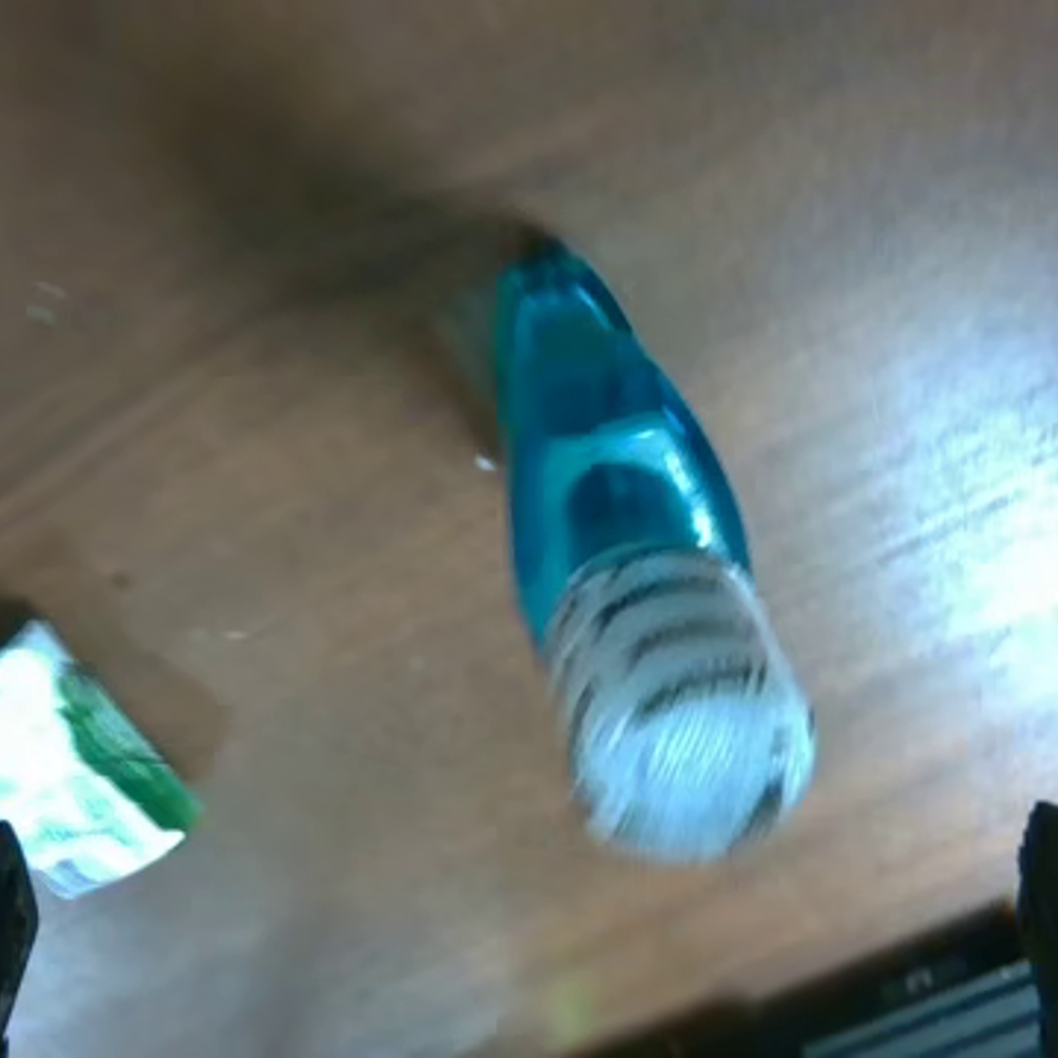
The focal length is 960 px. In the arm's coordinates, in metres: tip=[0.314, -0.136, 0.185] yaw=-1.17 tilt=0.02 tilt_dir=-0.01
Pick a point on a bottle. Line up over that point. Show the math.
Bottle: pixel (689, 730)
Spot straight below the gripper: (485, 378)
Gap right in the picture ≈ 0.025 m
Gap up in the picture ≈ 0.000 m
Picture right, in the arm's axes = (cos(yaw), sin(yaw)) = (cos(-1.17), sin(-1.17)) = (0.390, -0.921)
Picture up, in the arm's axes = (-sin(yaw), cos(yaw)) = (0.921, 0.390)
Move = gap right × picture right + gap up × picture up = 0.025 × (0.390, -0.921) + 0.000 × (0.921, 0.390) = (0.010, -0.023) m
Goal = tip + move = (0.314, -0.136) + (0.010, -0.023) = (0.324, -0.159) m
Distance to move = √(0.010² + (-0.023)²) = 0.025 m
Already lined up (within 0.02 m)? 0.025 ≥ 0.02, so no
